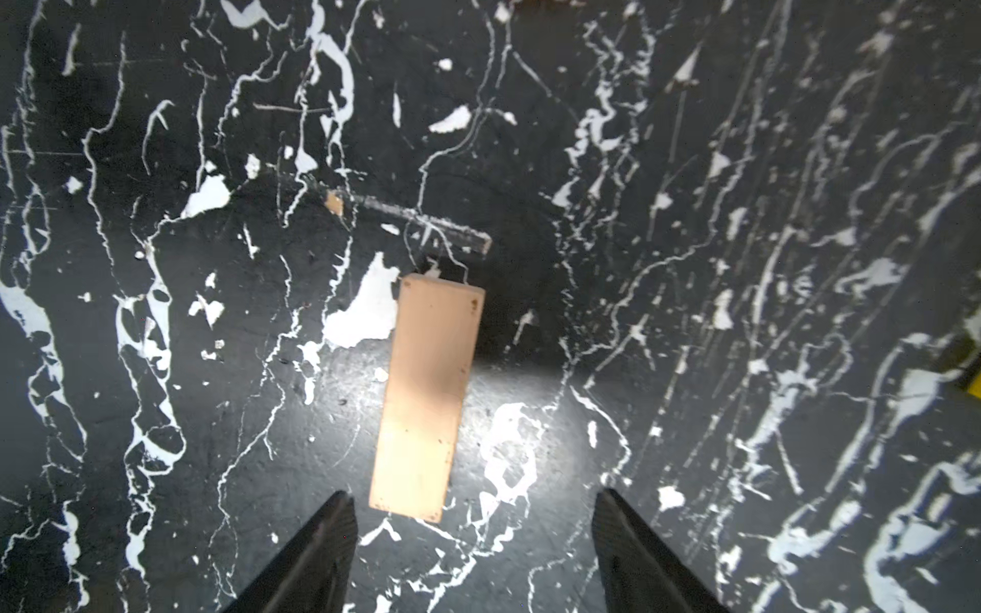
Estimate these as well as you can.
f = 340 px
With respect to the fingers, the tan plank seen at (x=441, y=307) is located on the left.
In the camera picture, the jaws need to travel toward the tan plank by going up.
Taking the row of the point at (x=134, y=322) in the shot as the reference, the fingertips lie below it.
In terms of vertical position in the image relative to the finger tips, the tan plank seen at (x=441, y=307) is further up.
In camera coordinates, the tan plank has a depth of 12.0 centimeters.
